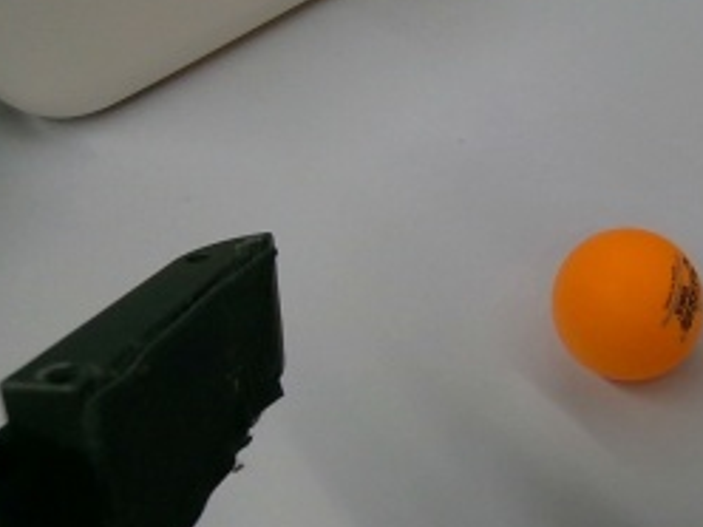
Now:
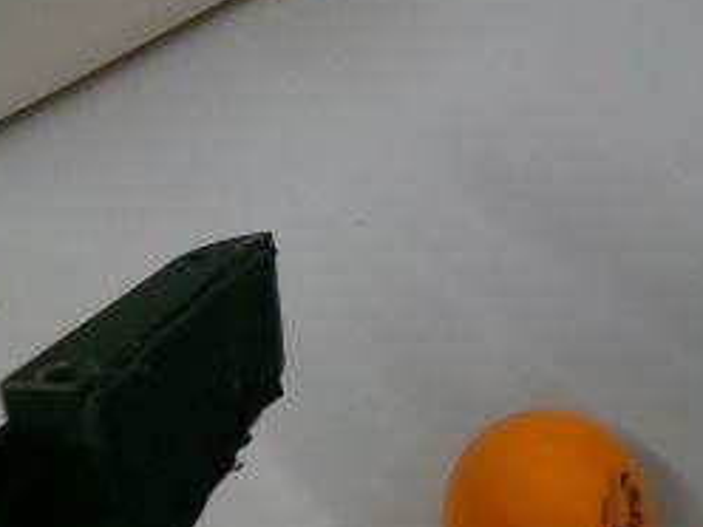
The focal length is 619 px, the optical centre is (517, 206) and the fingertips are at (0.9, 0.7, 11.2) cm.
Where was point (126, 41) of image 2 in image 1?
[263, 13]
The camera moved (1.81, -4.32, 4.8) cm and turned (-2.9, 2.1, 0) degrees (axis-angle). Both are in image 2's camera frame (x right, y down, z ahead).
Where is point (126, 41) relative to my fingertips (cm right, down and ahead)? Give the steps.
In image 1: (263, 13)
Lens distortion: small
Corrected for the turn = (263, 13) rotated by (2.9, -2.1, 0) degrees = (231, -25)
Shift in x = 231 - 126 = 105 px
Pixels from centre = 231 - 517 = -286 px
Depth = (focal length * move right - pixels from centre * move ahead) / shift = (619 * 1.81 - (-286) * 4.8) / 105 = (1120.39 - (-1372.8)) / 105 = 2493.19 / 105 = 23.7 cm
Right of the camera: about -15.2 cm
Down from the camera: about -6.4 cm
From the fingertips = (right, down, depth) - fingertips = (-15.2, -6.4, 23.7) - (0.9, 0.7, 11.2) = (-16.1, -7.1, 12.5) cm
Would the fingertips close on that exact spot? no
